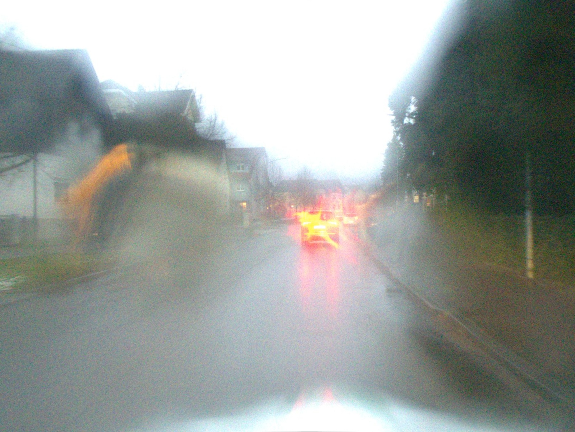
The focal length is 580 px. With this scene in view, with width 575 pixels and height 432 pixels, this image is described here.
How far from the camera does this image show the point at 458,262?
1575cm

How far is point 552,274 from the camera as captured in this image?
34.8 feet

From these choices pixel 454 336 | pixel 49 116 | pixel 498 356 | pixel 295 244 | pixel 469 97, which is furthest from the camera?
pixel 295 244

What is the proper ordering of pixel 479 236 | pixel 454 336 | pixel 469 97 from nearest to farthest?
pixel 454 336
pixel 469 97
pixel 479 236

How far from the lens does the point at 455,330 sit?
7541 mm

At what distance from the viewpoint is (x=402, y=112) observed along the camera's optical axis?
1881cm

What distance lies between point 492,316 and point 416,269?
267 inches

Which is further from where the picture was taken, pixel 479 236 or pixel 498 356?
pixel 479 236

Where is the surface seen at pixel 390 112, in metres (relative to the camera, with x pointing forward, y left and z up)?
(19.08, -3.41, 3.26)

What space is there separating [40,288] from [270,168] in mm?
58051

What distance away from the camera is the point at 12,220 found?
28186mm

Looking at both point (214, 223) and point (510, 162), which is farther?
point (214, 223)

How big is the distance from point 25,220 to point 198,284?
2168cm

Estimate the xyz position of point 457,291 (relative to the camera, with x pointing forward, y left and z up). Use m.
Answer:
(10.87, -3.21, -1.35)

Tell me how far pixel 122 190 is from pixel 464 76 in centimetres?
3442

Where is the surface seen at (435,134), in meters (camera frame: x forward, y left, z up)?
(16.86, -4.32, 2.27)

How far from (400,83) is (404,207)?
3478cm

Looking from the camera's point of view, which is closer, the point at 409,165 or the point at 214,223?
the point at 409,165

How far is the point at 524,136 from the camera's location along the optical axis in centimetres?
900

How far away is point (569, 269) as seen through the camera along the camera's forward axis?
32.7 ft

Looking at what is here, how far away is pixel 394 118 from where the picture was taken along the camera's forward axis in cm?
1936

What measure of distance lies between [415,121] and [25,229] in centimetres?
2196

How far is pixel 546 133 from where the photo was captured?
7.99 meters
